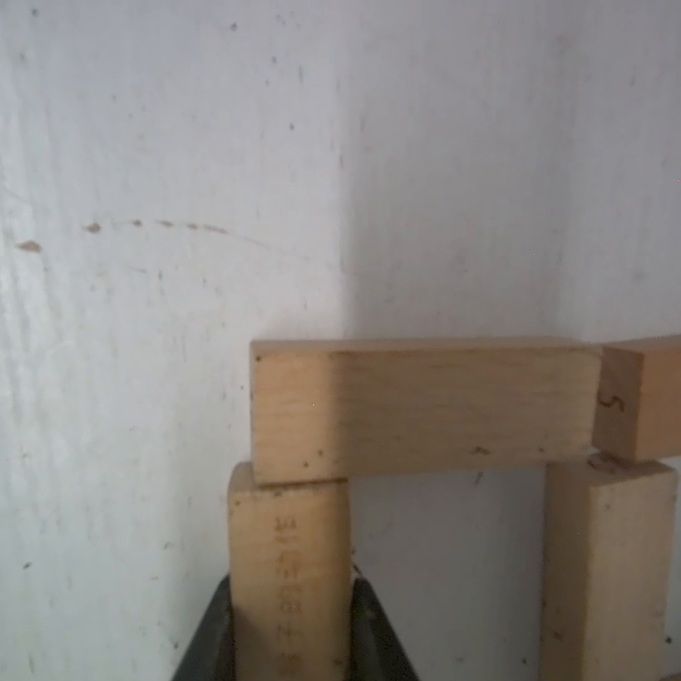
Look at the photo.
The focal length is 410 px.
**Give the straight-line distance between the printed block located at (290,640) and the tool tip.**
approx 1.2 cm

